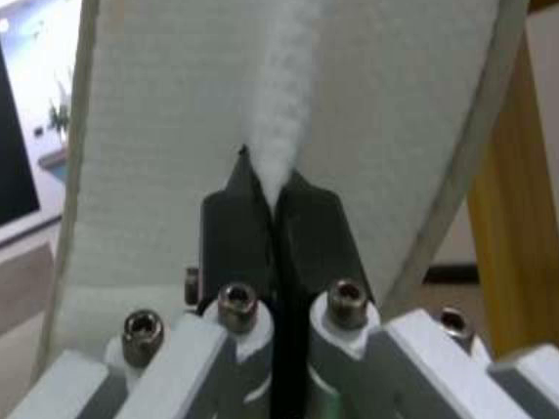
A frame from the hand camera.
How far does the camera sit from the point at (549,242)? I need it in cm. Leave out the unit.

102.8

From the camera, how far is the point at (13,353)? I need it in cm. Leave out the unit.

220.2

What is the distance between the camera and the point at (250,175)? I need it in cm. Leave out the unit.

13.4

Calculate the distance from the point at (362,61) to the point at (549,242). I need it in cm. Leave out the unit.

102.8

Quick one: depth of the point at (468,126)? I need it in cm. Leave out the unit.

16.2

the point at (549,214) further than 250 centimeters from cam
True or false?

False

